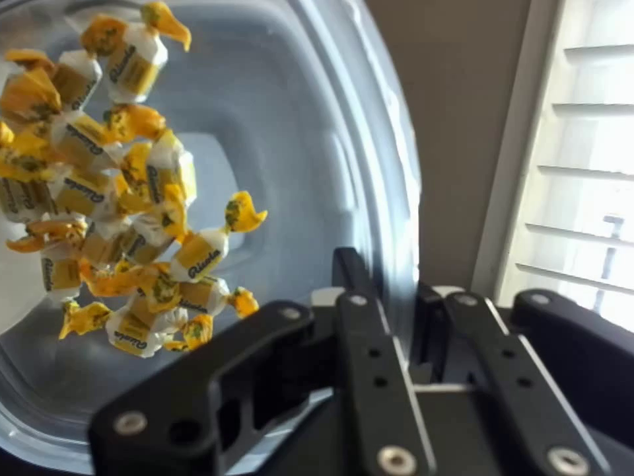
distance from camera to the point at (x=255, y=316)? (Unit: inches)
around 4.7 inches
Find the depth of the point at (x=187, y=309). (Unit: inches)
around 7.3 inches
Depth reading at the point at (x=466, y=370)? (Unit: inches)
around 3.7 inches
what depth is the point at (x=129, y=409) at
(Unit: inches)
around 3.4 inches
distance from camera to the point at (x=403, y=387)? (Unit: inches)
around 3.5 inches
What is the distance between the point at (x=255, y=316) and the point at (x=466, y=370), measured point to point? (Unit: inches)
around 2.0 inches
